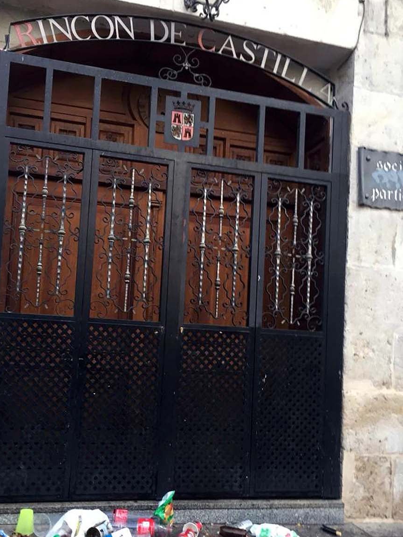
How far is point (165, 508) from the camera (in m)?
4.016
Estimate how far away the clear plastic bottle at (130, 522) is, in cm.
398.0
